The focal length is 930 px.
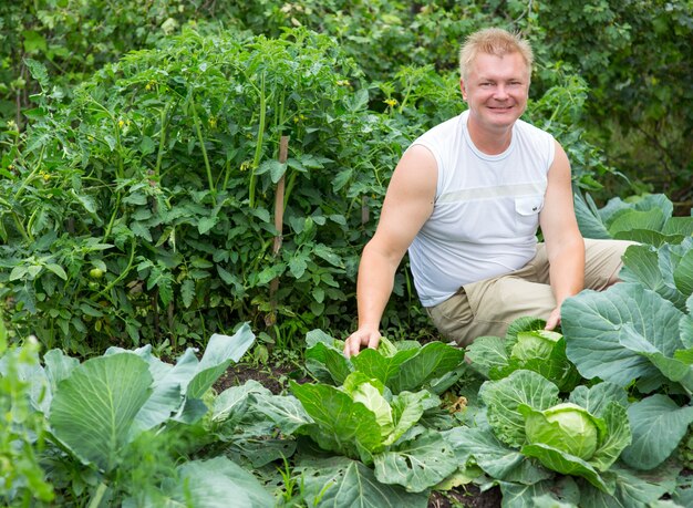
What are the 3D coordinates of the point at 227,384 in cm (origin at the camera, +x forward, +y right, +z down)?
(380, -48, 53)

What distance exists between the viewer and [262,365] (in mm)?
4043

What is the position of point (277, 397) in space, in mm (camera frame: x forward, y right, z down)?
(3109, -230, 479)

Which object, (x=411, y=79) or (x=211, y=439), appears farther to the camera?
(x=411, y=79)

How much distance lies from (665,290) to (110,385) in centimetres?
203

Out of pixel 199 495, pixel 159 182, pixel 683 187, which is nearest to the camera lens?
pixel 199 495

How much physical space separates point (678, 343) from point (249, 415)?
4.80ft

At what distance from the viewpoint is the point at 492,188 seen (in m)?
3.83

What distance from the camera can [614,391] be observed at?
120 inches

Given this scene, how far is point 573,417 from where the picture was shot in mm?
2848

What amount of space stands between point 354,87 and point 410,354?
2745 mm

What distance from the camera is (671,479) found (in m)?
2.88

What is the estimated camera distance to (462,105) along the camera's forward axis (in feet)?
15.6

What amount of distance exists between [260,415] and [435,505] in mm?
661

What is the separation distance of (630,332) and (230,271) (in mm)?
1873

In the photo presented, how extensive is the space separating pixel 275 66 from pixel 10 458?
2143 millimetres

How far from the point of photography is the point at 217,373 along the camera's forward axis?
2.83 m

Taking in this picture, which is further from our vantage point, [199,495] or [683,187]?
[683,187]

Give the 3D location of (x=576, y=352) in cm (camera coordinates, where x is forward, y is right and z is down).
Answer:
(314, 77, 33)

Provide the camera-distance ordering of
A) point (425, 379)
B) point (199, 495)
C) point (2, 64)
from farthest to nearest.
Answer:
point (2, 64), point (425, 379), point (199, 495)

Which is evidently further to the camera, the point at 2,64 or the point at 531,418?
the point at 2,64

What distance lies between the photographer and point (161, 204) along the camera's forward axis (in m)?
3.86

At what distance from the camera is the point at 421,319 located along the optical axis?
441cm
